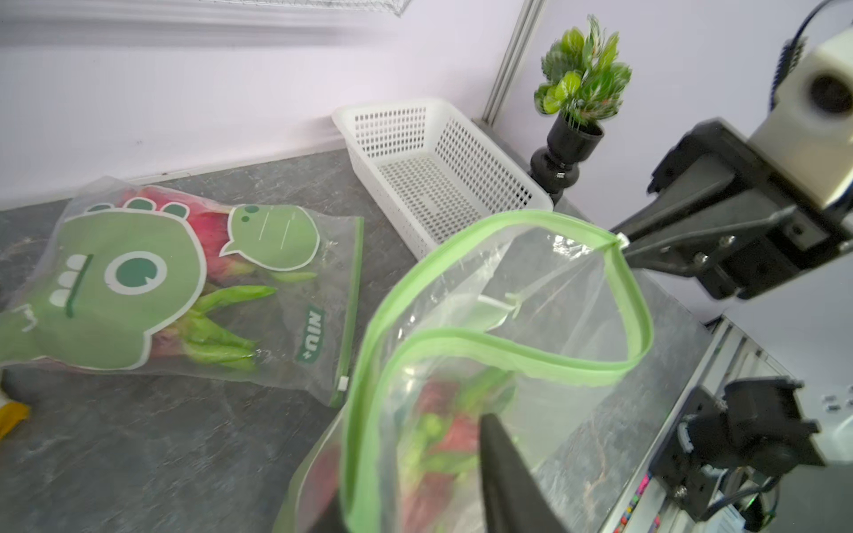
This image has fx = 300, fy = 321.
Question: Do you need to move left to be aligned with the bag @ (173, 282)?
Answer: yes

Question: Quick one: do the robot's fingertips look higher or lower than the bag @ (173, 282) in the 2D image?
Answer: In the 2D image, the robot's fingertips appear lower than the bag @ (173, 282).

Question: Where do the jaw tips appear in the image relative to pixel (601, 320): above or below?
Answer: The jaw tips appear below pixel (601, 320) in the image.

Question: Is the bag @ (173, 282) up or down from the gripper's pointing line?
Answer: Move down.

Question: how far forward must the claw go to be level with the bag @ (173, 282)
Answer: Still 7.9 in.

